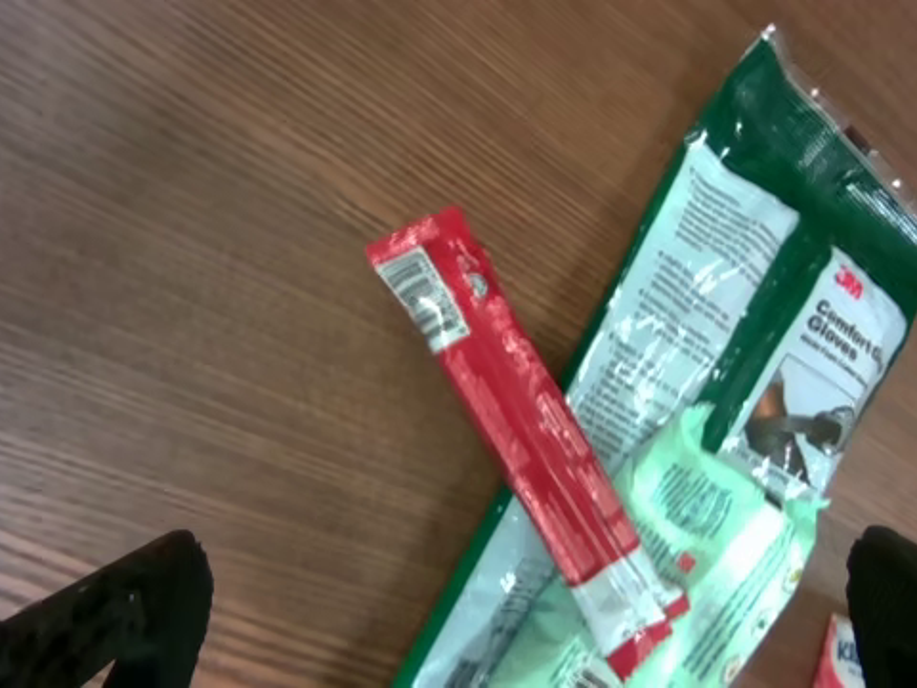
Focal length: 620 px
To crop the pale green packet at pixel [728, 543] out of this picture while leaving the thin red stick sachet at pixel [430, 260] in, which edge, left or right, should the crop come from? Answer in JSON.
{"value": "right"}
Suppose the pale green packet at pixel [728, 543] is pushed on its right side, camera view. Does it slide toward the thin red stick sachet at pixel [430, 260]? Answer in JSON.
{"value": "yes"}
